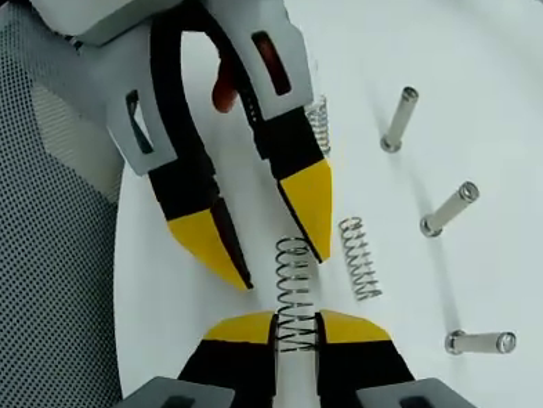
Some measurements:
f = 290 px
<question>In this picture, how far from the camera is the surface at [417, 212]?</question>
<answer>7.4 inches</answer>
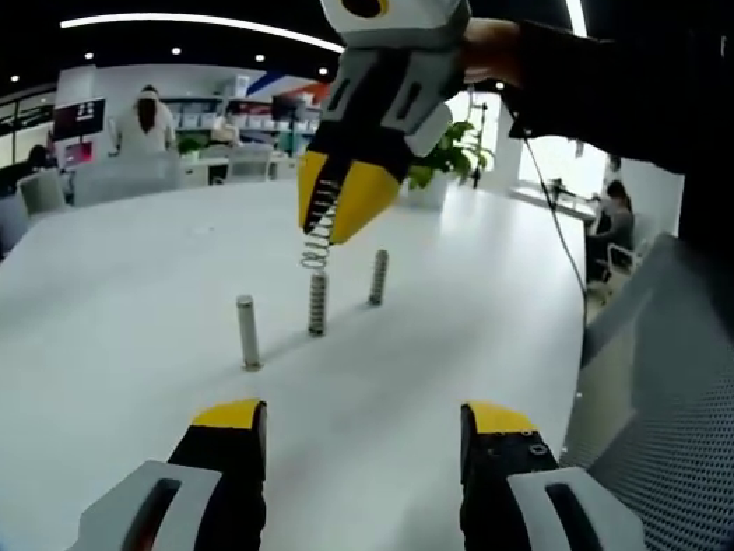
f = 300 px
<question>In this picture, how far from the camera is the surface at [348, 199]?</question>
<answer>6.0 inches</answer>
